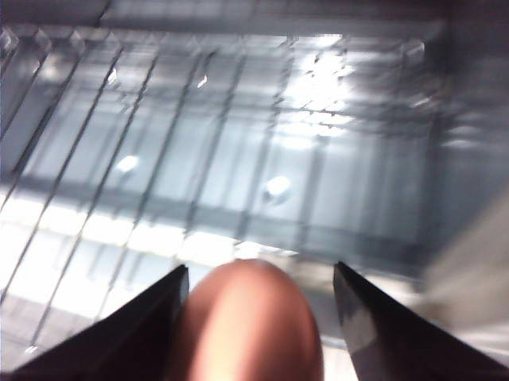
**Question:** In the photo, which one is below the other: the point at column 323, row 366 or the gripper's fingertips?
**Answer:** the point at column 323, row 366

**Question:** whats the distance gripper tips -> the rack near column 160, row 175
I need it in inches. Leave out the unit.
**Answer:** 5.6

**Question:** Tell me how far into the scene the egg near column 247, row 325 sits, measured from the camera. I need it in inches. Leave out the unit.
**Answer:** 3.5

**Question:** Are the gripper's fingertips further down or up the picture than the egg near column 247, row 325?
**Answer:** up

